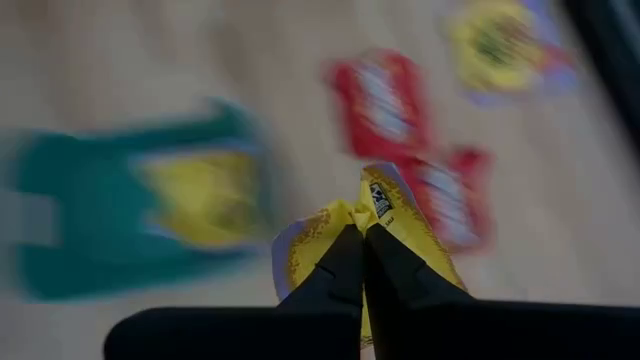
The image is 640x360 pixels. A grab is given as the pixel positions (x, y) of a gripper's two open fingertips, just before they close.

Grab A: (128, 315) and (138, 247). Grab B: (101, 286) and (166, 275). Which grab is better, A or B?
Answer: A

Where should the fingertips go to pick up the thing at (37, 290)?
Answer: [[83, 309], [96, 254]]

